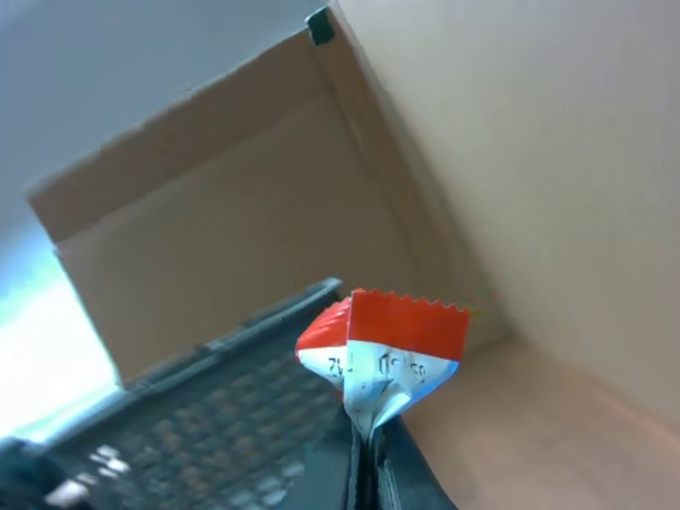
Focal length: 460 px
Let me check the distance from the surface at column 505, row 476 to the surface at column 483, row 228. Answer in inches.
roughly 14.9 inches
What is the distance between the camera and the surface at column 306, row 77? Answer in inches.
roughly 38.1 inches
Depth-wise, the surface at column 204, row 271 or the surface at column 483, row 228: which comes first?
the surface at column 483, row 228
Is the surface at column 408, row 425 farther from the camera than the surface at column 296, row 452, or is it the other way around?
the surface at column 408, row 425
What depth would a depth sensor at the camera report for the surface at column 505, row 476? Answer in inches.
roughly 20.0 inches
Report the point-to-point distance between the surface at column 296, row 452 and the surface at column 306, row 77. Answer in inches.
roughly 28.8 inches
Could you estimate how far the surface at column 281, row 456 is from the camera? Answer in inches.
roughly 22.9 inches
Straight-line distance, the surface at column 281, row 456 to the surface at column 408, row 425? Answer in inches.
roughly 10.2 inches
